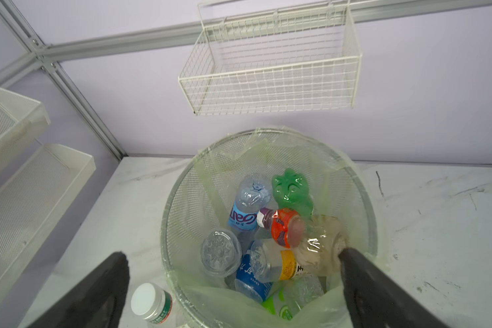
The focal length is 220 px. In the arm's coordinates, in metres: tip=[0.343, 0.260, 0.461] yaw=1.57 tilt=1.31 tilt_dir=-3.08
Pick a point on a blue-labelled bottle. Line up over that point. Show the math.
Blue-labelled bottle: pixel (246, 210)
Where the gripper would land: below the image
Offset right in the image ~ -0.035 m
Offset up in the image ~ 0.177 m
Image right, in the arm's axes = (cos(yaw), sin(yaw)) = (cos(1.57), sin(1.57)) = (0.001, 1.000)
Image up, in the arm's axes = (-sin(yaw), cos(yaw)) = (-1.000, 0.001)
Move = offset right * image right + offset up * image up = -0.035 * (0.001, 1.000) + 0.177 * (-1.000, 0.001) = (-0.177, -0.035) m
Target = tip + move = (0.343, 0.260) + (-0.177, -0.035) = (0.166, 0.225) m
Distance to move = sqrt((-0.177)**2 + (-0.035)**2) = 0.180 m
Lined up already (within 0.02 m)? 0.180 >= 0.02, so no
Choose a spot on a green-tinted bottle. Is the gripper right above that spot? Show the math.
Green-tinted bottle: pixel (290, 190)
Where the gripper would land: below the image
Offset right in the image ~ 0.048 m
Offset up in the image ~ 0.180 m
Image right, in the arm's axes = (cos(yaw), sin(yaw)) = (cos(1.57), sin(1.57)) = (0.001, 1.000)
Image up, in the arm's axes = (-sin(yaw), cos(yaw)) = (-1.000, 0.001)
Move = offset right * image right + offset up * image up = 0.048 * (0.001, 1.000) + 0.180 * (-1.000, 0.001) = (-0.180, 0.048) m
Target = tip + move = (0.343, 0.260) + (-0.180, 0.048) = (0.163, 0.308) m
Distance to move = sqrt((-0.180)**2 + 0.048**2) = 0.186 m
Lined up (within 0.02 m)? 0.186 >= 0.02, so no
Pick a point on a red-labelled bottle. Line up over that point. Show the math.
Red-labelled bottle: pixel (281, 228)
Where the gripper would land: below the image
Offset right in the image ~ 0.022 m
Offset up in the image ~ 0.127 m
Image right, in the arm's axes = (cos(yaw), sin(yaw)) = (cos(1.57), sin(1.57)) = (0.001, 1.000)
Image up, in the arm's axes = (-sin(yaw), cos(yaw)) = (-1.000, 0.001)
Move = offset right * image right + offset up * image up = 0.022 * (0.001, 1.000) + 0.127 * (-1.000, 0.001) = (-0.127, 0.022) m
Target = tip + move = (0.343, 0.260) + (-0.127, 0.022) = (0.216, 0.282) m
Distance to move = sqrt((-0.127)**2 + 0.022**2) = 0.129 m
Lined up already (within 0.02 m)? 0.129 >= 0.02, so no
